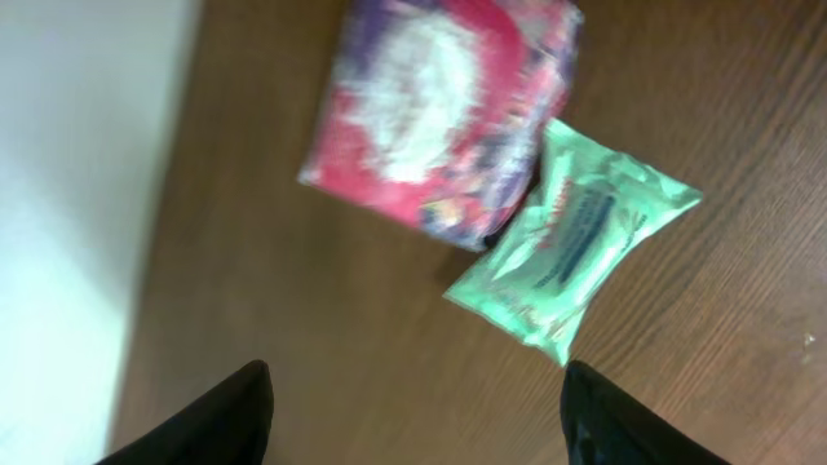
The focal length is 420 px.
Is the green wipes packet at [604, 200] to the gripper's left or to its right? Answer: Right, judging by the image.
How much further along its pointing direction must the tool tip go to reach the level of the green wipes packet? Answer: Approximately 135 millimetres.
